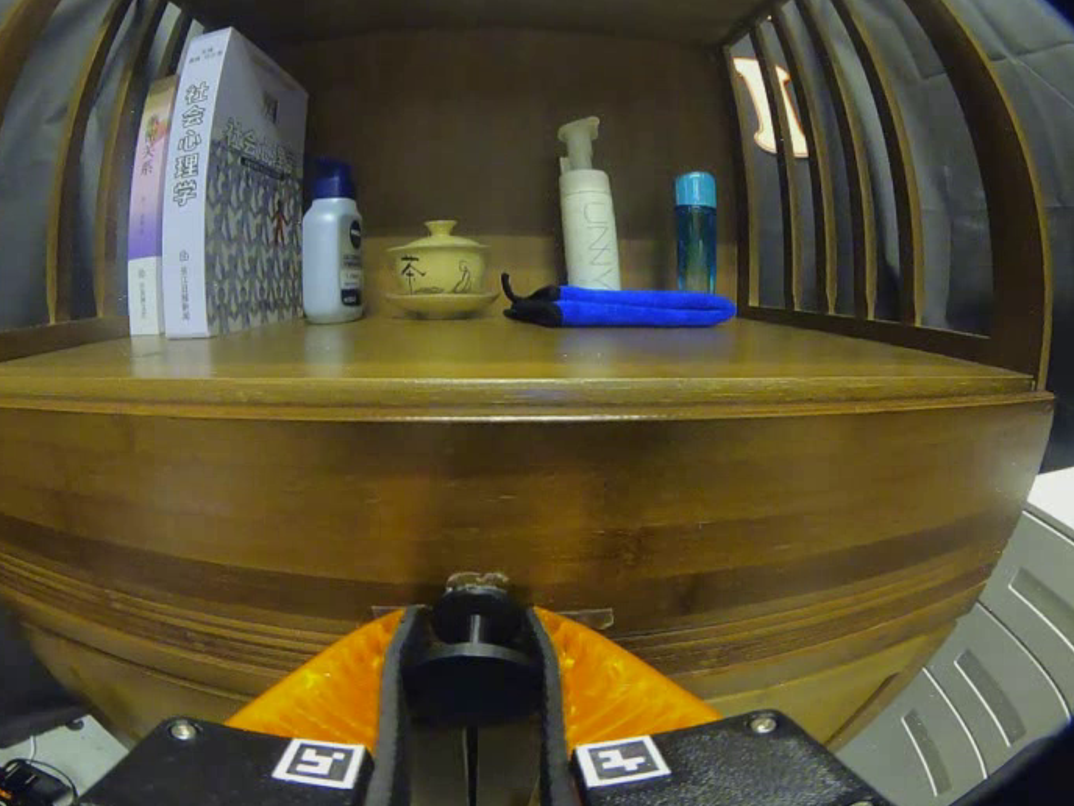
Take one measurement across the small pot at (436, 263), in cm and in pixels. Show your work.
Real span ≈ 6.8 cm
Edges: (392, 259), (487, 255)
Span in the image = √((487 - 392)² + (259 - 255)²) = 95 px
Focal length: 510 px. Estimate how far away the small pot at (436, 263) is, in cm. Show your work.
Depth = focal length · real span / span in the image = 510 · 6.8 / 95 = 36.5 cm
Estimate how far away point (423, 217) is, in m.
0.453
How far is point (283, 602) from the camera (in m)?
0.147
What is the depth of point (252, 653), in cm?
15.0
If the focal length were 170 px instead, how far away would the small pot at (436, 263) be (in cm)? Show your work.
Depth = focal length · real span / span in the image = 170 · 6.8 / 95 = 12.2 cm
